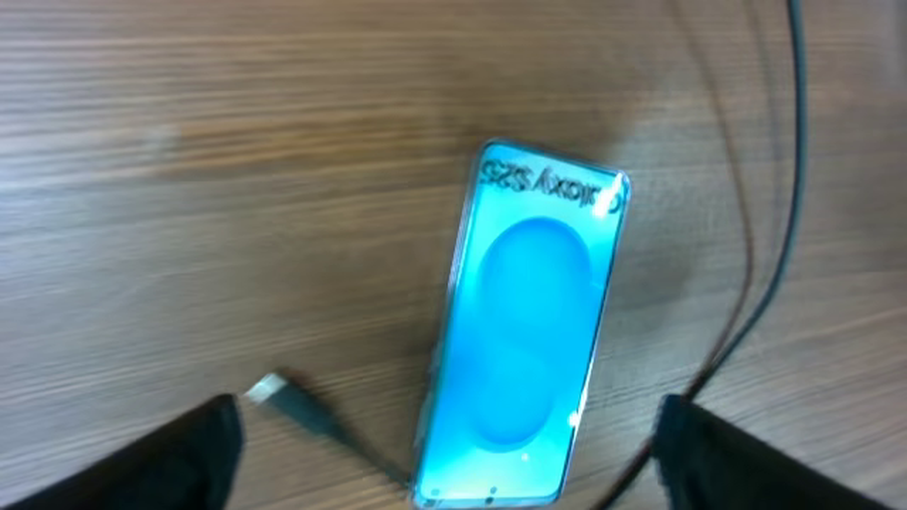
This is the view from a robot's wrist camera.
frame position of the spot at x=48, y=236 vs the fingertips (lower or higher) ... higher
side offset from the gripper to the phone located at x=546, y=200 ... 1.5 inches to the right
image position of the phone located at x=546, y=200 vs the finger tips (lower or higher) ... higher
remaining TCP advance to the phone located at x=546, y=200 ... 4.0 inches
